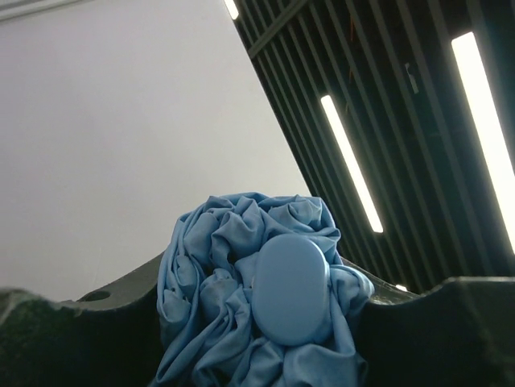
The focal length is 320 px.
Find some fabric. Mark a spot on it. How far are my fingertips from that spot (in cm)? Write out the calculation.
Where the fingertips would meet: pixel (251, 234), depth ≈ 14.9 cm
Fabric: pixel (215, 347), depth ≈ 7.3 cm
Forward = object depth − fingertip depth = 7.3 − 14.9 = -7.6 cm
Right of the fingertips ≈ -0.7 cm
Down from the fingertips ≈ 1.7 cm
Straight-line distance = √(forward² + right² + down²) = √((-7.6)² + (-0.7)² + 1.7²) = 7.8 cm
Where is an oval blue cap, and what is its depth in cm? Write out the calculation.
Location: (290, 289)
Opposite edges: (289, 234), (291, 345)
Size in the image = √((291 − 289)² + (345 − 234)²) = 111 px
Real size ≈ 2.7 cm
Depth = focal length × real size ÷ size in the image = 320 × 2.7 ÷ 111 = 7.8 cm
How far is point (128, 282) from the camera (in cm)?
8.2
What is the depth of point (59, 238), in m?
0.67
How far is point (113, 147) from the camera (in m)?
0.71
